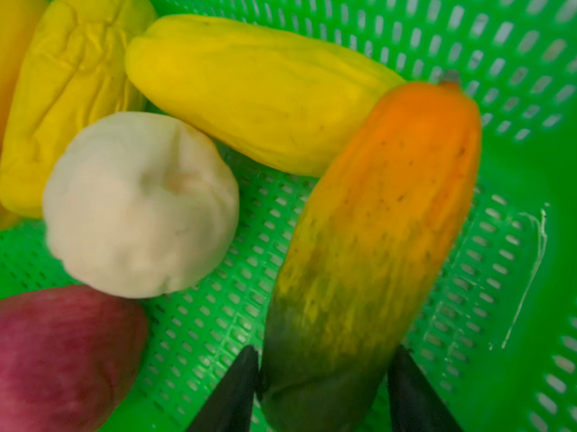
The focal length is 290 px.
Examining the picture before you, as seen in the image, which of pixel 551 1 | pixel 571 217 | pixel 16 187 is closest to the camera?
pixel 551 1

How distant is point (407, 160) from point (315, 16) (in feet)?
0.269

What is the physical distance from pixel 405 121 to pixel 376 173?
0.014 metres

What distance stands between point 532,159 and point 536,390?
84 millimetres

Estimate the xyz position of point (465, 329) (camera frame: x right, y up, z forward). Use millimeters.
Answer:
(78, -46, 121)

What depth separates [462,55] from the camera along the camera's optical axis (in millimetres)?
90

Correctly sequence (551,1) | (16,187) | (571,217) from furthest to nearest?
(16,187), (571,217), (551,1)

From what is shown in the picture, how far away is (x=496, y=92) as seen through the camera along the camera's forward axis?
0.094m

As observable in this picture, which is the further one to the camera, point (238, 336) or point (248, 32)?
point (238, 336)

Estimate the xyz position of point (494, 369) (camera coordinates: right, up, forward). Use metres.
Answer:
(0.087, -0.061, 0.116)

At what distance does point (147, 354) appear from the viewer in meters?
0.167

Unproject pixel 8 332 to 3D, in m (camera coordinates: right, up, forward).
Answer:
(-0.094, -0.036, 0.112)

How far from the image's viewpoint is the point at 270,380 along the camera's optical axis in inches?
3.55

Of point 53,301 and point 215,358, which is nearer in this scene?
point 53,301

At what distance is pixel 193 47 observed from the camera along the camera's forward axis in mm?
111

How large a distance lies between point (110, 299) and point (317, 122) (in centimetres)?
11.5

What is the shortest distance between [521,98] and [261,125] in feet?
0.304

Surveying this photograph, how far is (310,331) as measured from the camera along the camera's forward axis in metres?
0.079

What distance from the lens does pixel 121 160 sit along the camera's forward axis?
99mm

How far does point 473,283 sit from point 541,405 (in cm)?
4.4

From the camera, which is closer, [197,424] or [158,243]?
[197,424]

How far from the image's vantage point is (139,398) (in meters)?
0.164

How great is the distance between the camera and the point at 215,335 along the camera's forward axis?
15.6 cm
